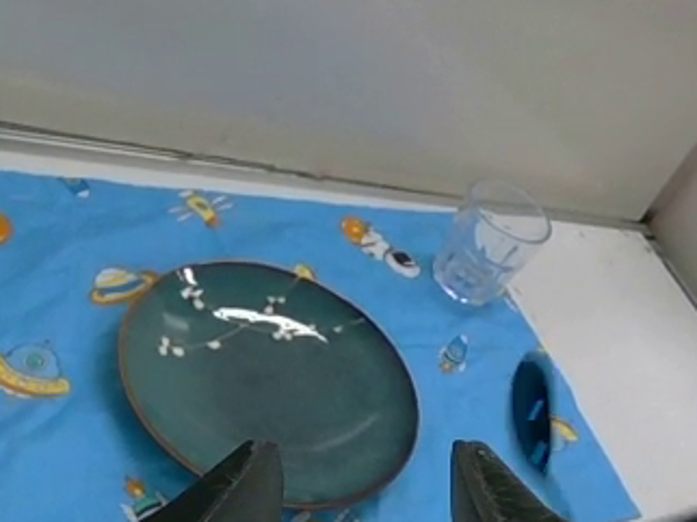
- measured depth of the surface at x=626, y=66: 88.3cm
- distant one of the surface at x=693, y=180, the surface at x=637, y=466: the surface at x=693, y=180
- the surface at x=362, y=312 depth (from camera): 65.8cm
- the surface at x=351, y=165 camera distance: 85.5cm
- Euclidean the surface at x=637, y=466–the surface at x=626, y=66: 41.9cm
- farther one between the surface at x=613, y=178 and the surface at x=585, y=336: the surface at x=613, y=178
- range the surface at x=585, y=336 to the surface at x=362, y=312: 26.9cm
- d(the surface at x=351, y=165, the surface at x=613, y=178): 34.2cm
